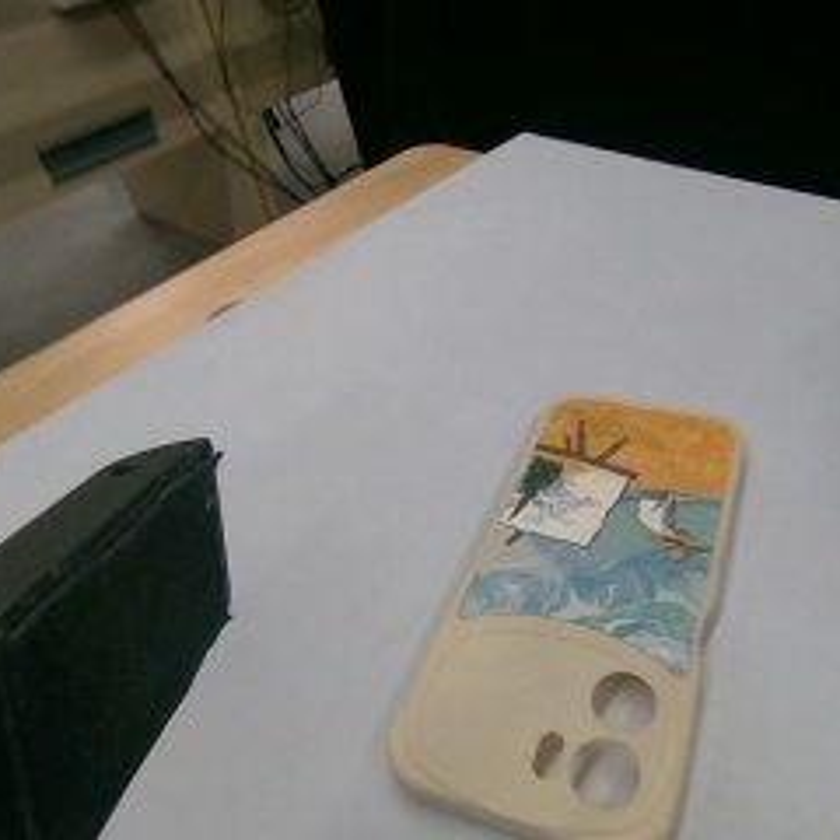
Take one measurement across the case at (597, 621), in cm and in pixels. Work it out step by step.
Physical size ≈ 7.7 cm
Edge pixels: (460, 594), (703, 643)
Apparent size = √((703 - 460)² + (643 - 594)²) = 248 px
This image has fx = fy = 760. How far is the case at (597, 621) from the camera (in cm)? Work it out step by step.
Depth = focal length × physical size / apparent size = 760 × 7.7 / 248 = 23.6 cm
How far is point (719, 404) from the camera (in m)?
0.32
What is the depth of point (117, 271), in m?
1.78
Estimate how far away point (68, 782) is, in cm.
6.4
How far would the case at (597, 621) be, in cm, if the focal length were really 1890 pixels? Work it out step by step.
Depth = focal length × physical size / apparent size = 1890 × 7.7 / 248 = 58.7 cm
